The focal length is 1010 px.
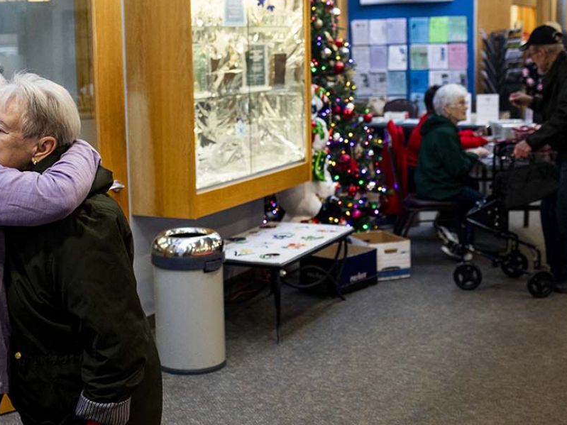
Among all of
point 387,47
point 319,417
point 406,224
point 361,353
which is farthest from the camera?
point 387,47

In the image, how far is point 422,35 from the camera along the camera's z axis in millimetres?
12288

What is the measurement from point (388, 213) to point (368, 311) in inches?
103

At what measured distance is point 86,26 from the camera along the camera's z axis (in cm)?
521

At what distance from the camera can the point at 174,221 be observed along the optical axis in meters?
6.12

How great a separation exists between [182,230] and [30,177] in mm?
3041

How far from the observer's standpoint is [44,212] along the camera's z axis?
2165 mm

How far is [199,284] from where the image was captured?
5061mm

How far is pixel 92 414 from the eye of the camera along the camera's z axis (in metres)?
2.26

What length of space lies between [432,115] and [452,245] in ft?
3.25

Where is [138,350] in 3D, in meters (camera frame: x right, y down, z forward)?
(-0.33, 0.32, 2.28)

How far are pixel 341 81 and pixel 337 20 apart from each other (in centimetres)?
53

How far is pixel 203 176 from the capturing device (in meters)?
5.76

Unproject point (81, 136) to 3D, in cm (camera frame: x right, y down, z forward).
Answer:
(-108, -41, 537)

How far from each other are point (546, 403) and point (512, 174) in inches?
87.6

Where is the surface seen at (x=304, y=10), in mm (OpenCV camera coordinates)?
(142, -1363, 6803)

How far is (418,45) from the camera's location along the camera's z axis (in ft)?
40.3

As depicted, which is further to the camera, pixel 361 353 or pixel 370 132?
pixel 370 132

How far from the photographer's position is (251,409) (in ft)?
15.1

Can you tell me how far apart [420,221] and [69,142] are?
7391 millimetres

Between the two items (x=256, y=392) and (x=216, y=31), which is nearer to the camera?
(x=256, y=392)

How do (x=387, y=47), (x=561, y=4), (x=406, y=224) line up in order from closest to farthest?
1. (x=406, y=224)
2. (x=387, y=47)
3. (x=561, y=4)

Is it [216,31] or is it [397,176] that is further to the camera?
[397,176]
